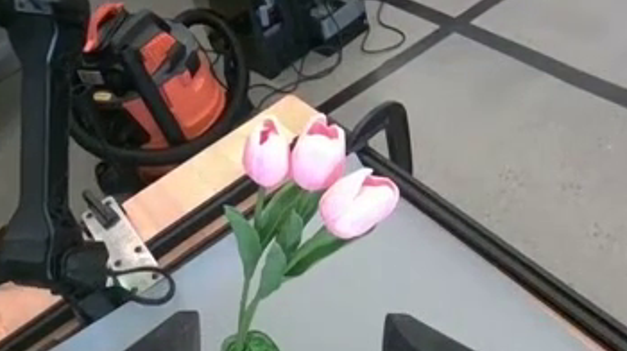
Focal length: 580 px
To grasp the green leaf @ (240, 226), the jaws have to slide left.
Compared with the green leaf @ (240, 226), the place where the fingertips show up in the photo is lower.
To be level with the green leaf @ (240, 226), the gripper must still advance 27.5 centimetres.
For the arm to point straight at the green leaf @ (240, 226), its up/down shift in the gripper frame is 8.0 centimetres down.
